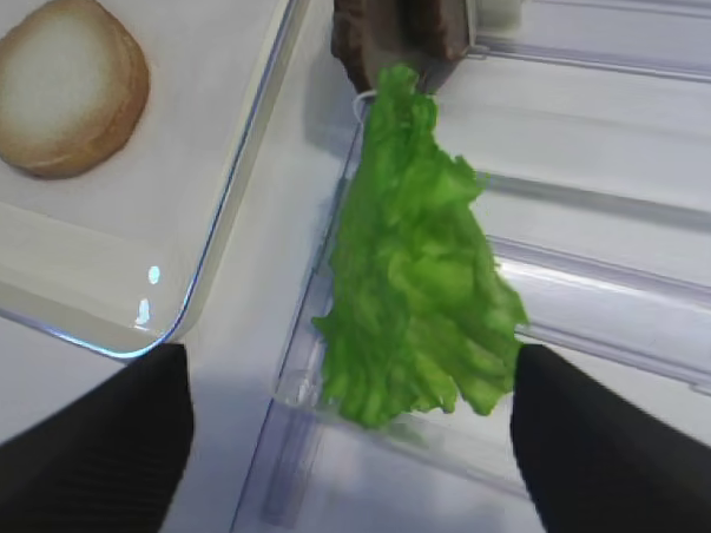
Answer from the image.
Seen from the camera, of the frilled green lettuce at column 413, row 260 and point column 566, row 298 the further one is point column 566, row 298.
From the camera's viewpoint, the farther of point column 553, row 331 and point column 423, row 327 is point column 553, row 331.
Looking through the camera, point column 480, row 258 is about 14 centimeters away.
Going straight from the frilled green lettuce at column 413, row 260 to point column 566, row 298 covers 9 centimeters.
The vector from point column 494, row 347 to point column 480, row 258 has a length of 3 centimeters.
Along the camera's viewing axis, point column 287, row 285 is 26 centimeters out.
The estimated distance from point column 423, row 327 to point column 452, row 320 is 2 centimeters.
